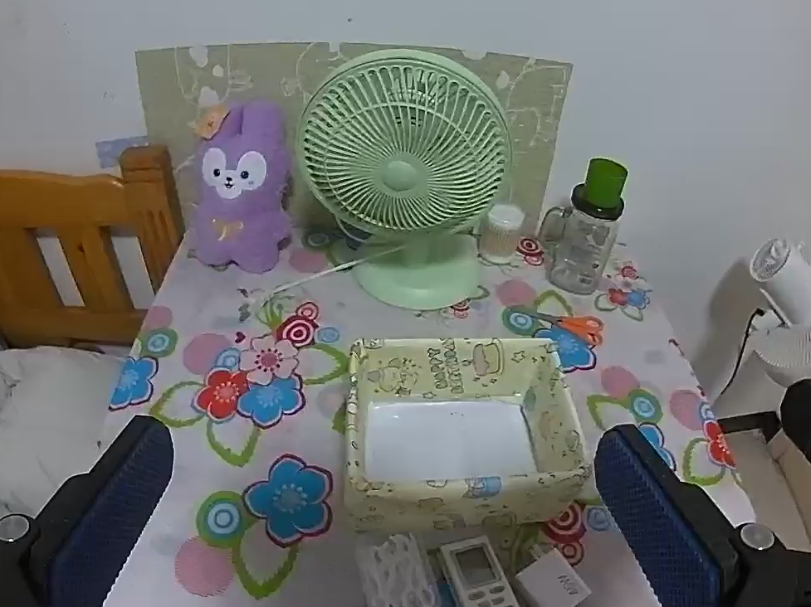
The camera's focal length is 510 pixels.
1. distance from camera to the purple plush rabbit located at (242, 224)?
0.649 metres
